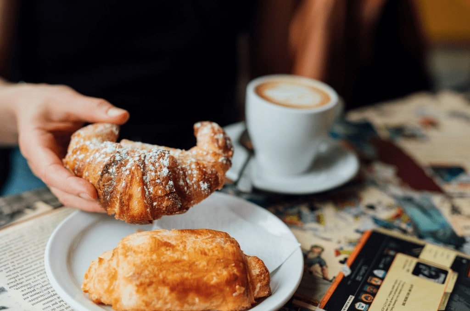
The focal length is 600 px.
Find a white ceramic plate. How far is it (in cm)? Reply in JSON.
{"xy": [305, 183], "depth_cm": 60.6}
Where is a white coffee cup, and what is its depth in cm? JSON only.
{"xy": [289, 121], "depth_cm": 60.1}
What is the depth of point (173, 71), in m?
0.765
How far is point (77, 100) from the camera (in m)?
0.533
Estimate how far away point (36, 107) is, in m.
0.545
